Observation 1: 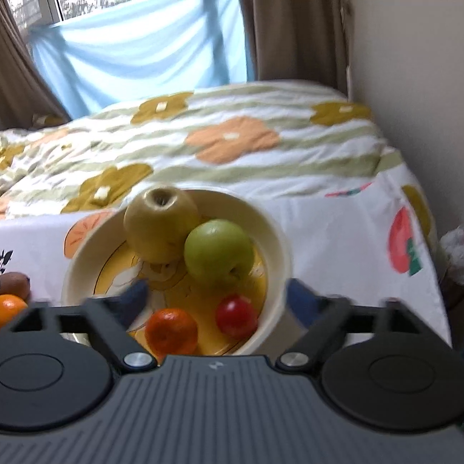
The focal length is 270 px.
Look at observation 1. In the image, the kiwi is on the left.
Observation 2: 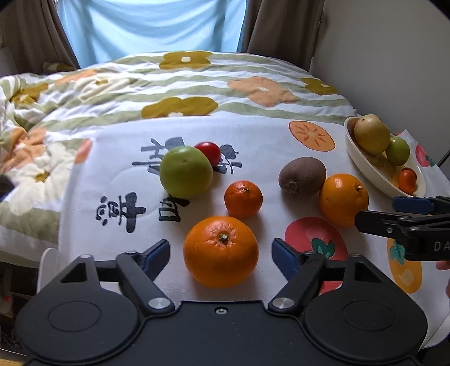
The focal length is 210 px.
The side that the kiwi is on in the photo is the right.
